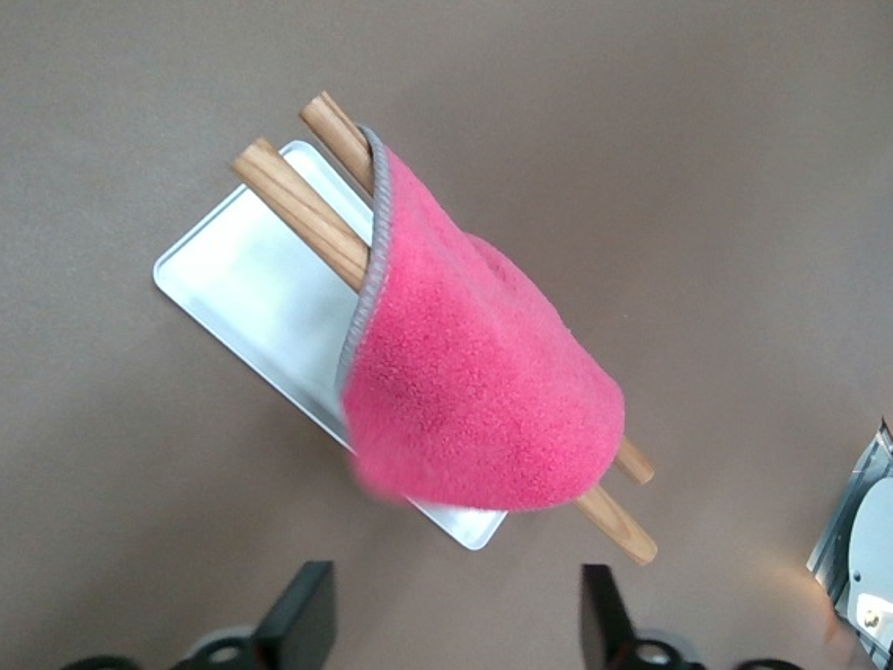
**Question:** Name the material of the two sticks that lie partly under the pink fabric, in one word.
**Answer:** Wood

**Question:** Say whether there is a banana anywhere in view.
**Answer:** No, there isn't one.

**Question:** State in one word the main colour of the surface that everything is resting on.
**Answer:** Brown

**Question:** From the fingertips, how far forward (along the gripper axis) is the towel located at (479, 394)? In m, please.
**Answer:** 0.058 m.

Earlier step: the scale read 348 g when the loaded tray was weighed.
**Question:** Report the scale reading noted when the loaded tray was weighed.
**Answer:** The scale read 348 g.

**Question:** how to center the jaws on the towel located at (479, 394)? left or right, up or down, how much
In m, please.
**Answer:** Right by 0.004 m; up by 0.045 m.

